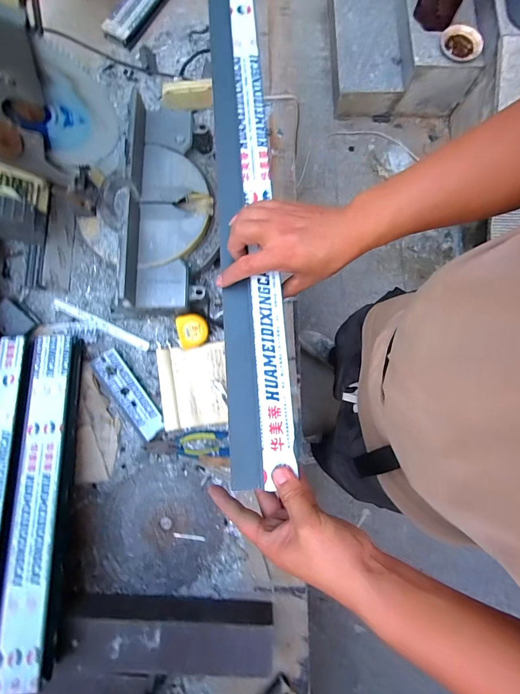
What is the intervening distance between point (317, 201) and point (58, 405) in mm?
1436

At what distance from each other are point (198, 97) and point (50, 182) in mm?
441

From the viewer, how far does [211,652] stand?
0.606 meters

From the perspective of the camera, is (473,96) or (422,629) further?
(473,96)

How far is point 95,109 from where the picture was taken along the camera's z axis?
0.505 m

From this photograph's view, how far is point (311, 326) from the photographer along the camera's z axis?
4.818ft

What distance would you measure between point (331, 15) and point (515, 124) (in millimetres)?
2003

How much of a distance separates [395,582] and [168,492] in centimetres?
51.9

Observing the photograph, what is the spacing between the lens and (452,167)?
342 millimetres

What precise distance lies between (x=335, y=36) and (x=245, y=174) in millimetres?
1811

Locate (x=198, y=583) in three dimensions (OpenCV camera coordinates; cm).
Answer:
(-12.4, 47.9, 67.7)

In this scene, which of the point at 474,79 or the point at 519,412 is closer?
the point at 519,412

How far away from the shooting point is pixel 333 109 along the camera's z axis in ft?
5.548

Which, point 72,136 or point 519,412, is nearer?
point 519,412

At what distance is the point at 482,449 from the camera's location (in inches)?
9.96

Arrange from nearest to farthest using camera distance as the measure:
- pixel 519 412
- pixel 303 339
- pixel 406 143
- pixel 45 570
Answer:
pixel 519 412
pixel 45 570
pixel 303 339
pixel 406 143

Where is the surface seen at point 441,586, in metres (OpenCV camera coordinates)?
(0.175, 0.231, 0.323)

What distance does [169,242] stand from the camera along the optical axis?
722 mm

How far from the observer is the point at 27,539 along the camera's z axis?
1.915ft

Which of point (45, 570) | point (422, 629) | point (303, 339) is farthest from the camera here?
point (303, 339)

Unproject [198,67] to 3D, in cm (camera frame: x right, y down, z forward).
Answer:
(-16.3, -73.9, 88.5)

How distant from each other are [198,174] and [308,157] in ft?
3.524

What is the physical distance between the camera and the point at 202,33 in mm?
888
